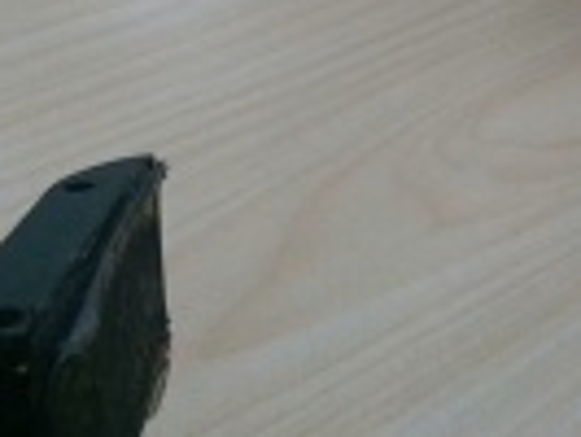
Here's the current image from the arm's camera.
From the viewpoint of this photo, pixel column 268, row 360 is 6.7 inches away.
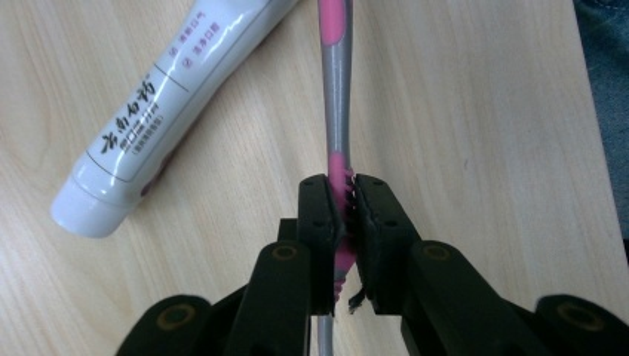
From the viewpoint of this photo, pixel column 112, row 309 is 6.7 inches away.
